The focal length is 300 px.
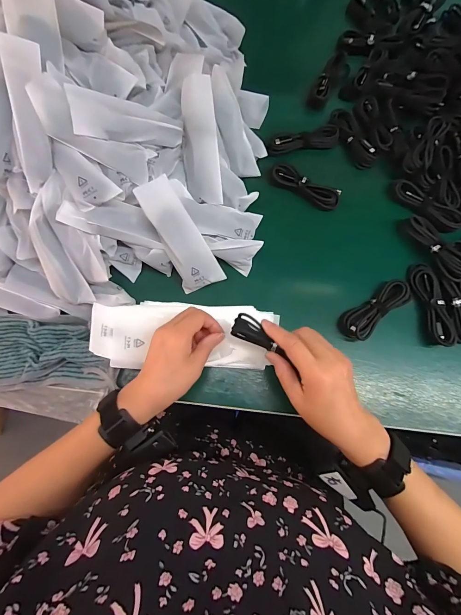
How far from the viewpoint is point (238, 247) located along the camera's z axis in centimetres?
41.5

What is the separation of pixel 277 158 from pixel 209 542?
485 millimetres

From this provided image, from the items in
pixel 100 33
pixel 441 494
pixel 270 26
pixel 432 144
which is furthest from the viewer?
pixel 270 26

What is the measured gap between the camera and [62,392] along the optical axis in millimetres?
394

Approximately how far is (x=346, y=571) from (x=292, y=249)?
42.0cm

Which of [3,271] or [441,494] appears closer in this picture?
[441,494]

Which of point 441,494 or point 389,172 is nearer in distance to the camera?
point 441,494

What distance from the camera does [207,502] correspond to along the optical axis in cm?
24.0

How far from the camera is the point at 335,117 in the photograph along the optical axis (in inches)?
19.32

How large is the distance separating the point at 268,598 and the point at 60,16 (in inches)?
23.13

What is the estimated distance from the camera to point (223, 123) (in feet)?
1.409

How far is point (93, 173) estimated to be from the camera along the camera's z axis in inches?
13.71

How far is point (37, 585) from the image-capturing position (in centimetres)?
19.3

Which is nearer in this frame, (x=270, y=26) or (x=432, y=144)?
(x=432, y=144)

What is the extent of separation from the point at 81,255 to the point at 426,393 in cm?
47.2

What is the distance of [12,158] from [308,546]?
19.03 inches

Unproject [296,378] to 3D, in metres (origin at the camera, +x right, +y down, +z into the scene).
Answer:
(0.070, 0.074, 0.329)

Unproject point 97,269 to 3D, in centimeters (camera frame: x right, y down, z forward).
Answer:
(-16.8, -4.9, 37.2)

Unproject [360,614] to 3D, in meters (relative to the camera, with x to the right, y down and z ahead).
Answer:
(0.080, 0.188, 0.199)

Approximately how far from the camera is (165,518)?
22.5 centimetres

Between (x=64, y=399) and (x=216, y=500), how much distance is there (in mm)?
256

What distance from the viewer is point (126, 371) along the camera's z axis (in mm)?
411

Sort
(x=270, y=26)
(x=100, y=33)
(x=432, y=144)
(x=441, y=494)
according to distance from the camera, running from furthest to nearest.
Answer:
1. (x=270, y=26)
2. (x=432, y=144)
3. (x=100, y=33)
4. (x=441, y=494)
